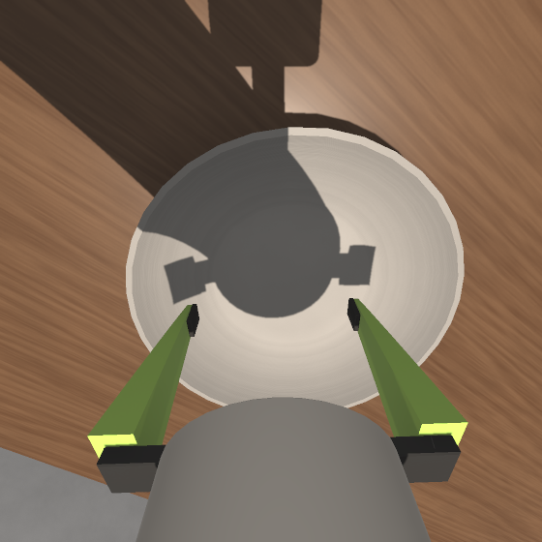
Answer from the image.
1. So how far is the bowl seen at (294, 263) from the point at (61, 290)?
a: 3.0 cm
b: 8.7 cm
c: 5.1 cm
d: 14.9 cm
d: 14.9 cm
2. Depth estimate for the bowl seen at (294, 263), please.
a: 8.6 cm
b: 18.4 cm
b: 18.4 cm
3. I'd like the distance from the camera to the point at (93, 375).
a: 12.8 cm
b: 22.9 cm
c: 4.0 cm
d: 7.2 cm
b: 22.9 cm
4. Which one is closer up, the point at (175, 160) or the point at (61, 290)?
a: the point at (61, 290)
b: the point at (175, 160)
b: the point at (175, 160)
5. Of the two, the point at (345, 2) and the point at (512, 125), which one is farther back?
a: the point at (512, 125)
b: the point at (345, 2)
a: the point at (512, 125)
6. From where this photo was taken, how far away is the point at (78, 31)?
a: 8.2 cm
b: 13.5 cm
b: 13.5 cm
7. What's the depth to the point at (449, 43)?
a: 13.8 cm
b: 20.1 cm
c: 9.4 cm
a: 13.8 cm
